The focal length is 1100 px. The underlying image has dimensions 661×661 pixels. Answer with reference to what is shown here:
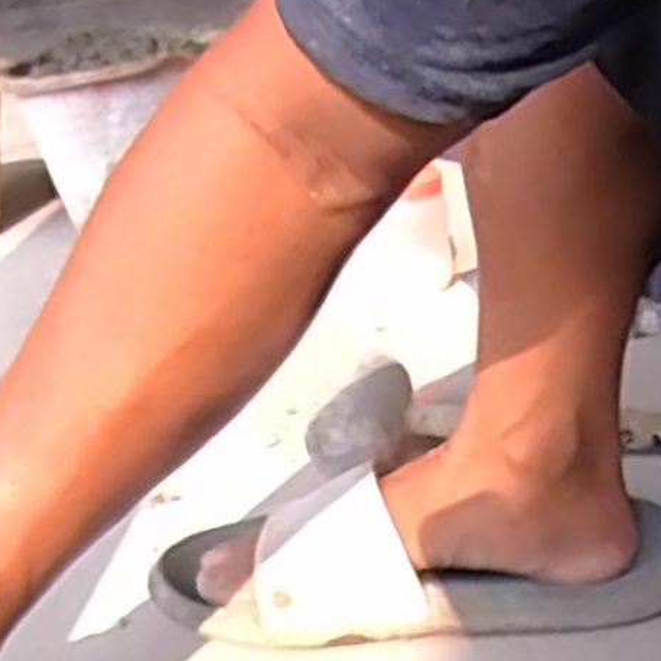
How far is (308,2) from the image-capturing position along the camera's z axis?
287 millimetres

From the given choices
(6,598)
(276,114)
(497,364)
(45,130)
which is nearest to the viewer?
(276,114)

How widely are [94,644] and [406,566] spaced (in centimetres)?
17.0

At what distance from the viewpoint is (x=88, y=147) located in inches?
42.87

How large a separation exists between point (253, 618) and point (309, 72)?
325 millimetres

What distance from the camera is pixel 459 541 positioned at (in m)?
0.55

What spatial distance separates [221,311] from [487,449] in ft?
0.82

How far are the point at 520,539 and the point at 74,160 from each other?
28.60 inches

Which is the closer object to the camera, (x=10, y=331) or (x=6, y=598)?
(x=6, y=598)

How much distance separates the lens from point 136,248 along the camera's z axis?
12.48 inches

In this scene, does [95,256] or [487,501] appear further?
[487,501]

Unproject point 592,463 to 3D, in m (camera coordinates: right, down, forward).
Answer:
(0.126, 0.065, 0.546)

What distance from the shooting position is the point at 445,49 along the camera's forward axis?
278 mm

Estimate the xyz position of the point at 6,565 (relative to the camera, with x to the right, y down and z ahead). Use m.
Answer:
(-0.101, 0.073, 0.334)

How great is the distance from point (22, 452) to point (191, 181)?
100 mm

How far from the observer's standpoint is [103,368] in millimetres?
324

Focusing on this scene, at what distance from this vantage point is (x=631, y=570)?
56.0 centimetres

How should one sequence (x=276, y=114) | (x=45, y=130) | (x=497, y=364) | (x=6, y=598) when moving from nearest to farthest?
1. (x=276, y=114)
2. (x=6, y=598)
3. (x=497, y=364)
4. (x=45, y=130)

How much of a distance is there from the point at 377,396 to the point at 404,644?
17.7 centimetres

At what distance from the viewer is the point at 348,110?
302 millimetres

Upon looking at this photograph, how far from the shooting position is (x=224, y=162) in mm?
312

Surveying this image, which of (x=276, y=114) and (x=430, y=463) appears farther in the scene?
(x=430, y=463)

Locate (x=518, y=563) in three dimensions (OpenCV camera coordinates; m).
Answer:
(0.092, 0.115, 0.553)
